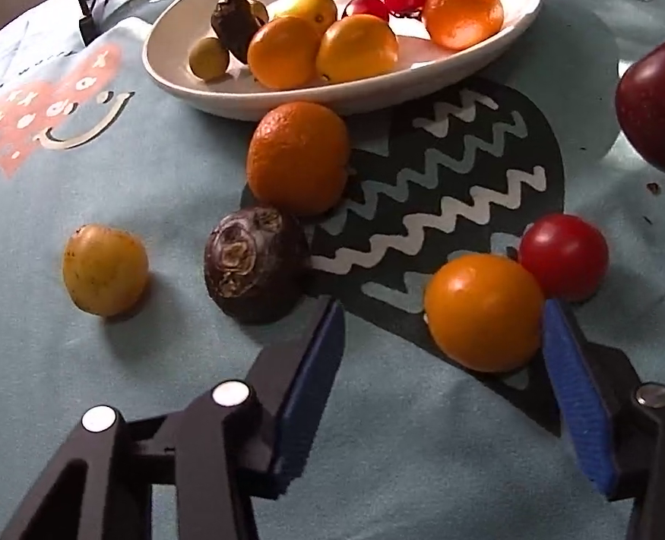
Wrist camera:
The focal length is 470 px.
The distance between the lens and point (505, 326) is 0.123 metres.
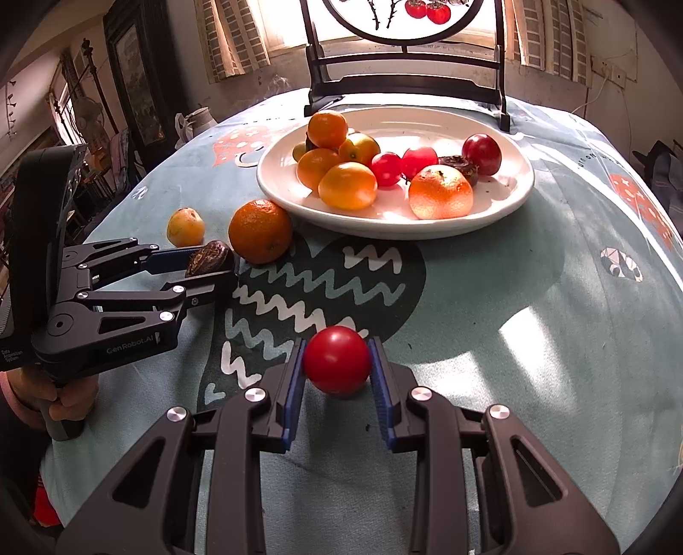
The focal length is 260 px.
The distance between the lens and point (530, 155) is 0.235 metres.
